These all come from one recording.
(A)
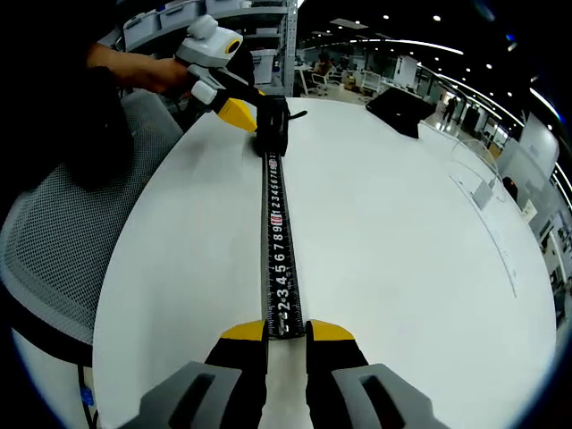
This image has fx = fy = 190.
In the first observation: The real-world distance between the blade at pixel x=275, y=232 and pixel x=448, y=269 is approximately 0.203 m.
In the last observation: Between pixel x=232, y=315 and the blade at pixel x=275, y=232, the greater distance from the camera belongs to the blade at pixel x=275, y=232.
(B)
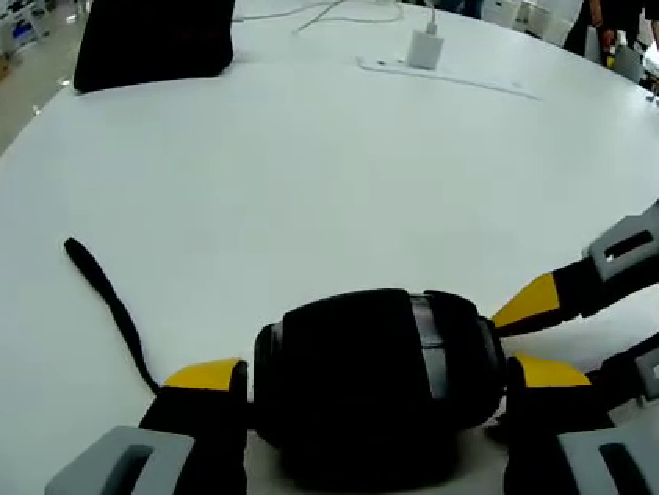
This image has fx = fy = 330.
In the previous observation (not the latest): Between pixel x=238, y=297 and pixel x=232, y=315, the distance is 0.015 m.
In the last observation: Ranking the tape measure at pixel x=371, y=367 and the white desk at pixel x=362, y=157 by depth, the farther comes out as the white desk.
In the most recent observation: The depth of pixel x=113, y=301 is 0.168 m.
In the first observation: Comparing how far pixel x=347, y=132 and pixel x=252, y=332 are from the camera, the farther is pixel x=347, y=132.
